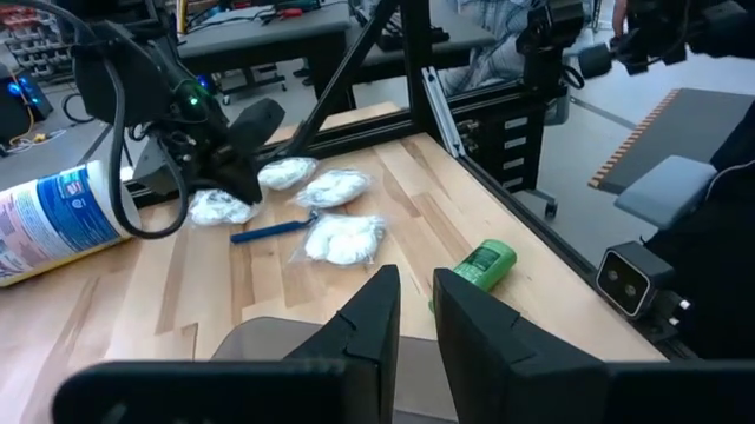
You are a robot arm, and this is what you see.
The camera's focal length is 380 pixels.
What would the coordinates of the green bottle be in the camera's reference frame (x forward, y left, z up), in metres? [0.352, -0.097, -0.046]
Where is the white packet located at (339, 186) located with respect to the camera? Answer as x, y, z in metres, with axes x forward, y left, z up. [0.507, 0.055, 0.038]
